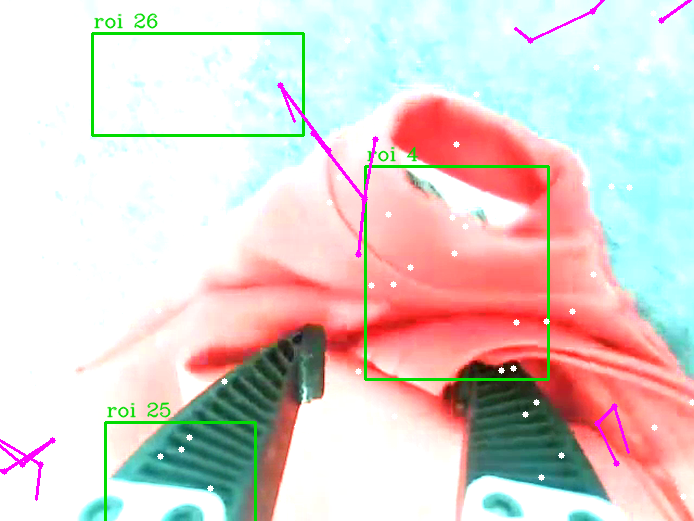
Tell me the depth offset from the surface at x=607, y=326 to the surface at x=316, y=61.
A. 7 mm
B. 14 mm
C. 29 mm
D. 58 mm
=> C.
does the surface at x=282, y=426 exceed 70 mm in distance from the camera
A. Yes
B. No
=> A.
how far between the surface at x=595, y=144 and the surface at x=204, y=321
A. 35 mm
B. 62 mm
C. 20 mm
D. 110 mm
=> D.
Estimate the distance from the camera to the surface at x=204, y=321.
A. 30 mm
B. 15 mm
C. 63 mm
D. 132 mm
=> D.
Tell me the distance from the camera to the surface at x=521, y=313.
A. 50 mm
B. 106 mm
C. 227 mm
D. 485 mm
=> B.
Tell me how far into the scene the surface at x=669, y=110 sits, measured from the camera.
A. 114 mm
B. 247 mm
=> A.
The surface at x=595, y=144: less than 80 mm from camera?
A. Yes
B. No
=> B.
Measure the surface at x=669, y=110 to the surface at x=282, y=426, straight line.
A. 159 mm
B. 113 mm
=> B.
